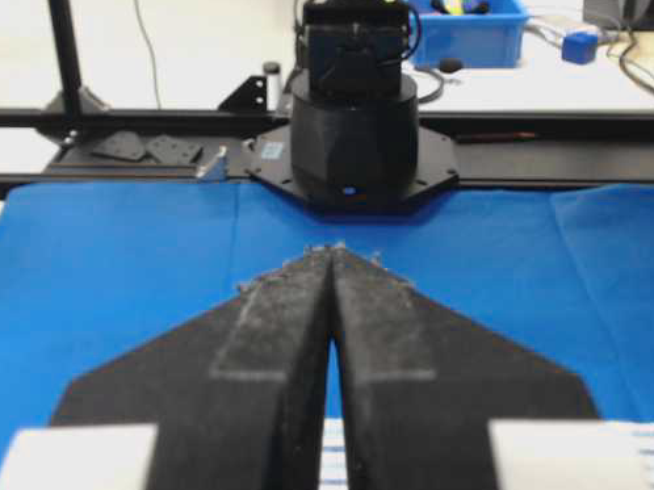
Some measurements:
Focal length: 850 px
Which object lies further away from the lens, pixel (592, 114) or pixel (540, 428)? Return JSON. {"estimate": "pixel (592, 114)"}
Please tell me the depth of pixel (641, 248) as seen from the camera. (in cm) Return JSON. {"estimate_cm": 74.7}
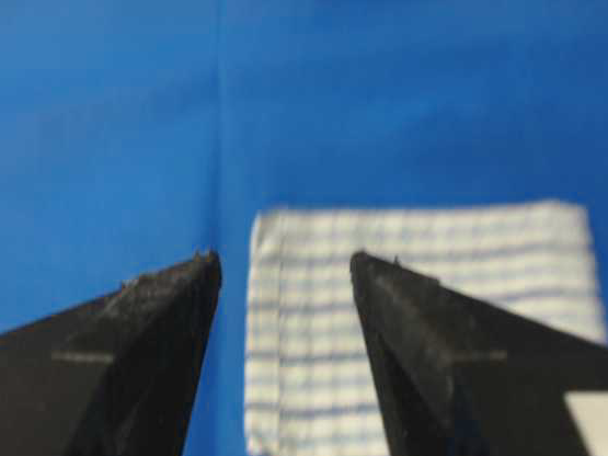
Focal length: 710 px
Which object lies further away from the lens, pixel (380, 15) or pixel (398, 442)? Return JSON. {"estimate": "pixel (380, 15)"}
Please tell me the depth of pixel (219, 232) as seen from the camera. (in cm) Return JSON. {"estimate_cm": 43.2}
